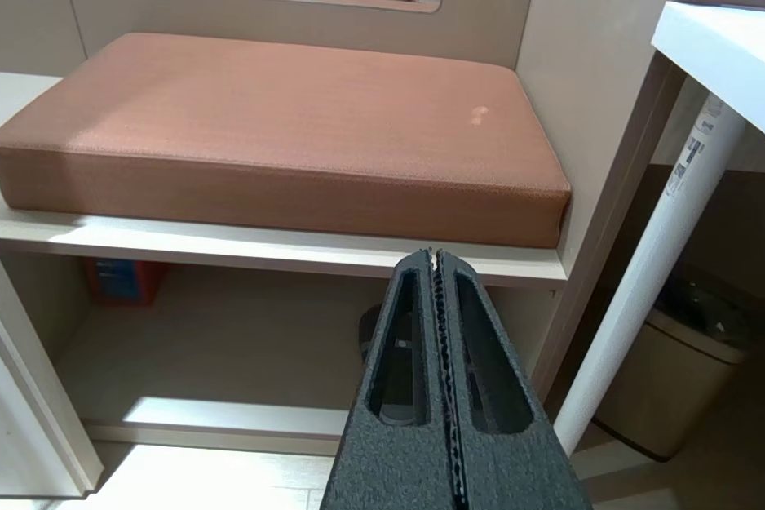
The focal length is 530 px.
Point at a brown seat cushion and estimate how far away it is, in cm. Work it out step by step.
Pixel: (200, 129)
Edge pixels: (15, 115), (555, 156)
Size in pixels = √((555 - 15)² + (156 - 115)²) = 542 px
Actual size ≈ 65.9 cm
Depth = focal length · actual size / size in pixels = 530 · 65.9 / 542 = 64.4 cm
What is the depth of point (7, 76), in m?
0.921
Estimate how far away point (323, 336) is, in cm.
99.0
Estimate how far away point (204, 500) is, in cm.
81.8
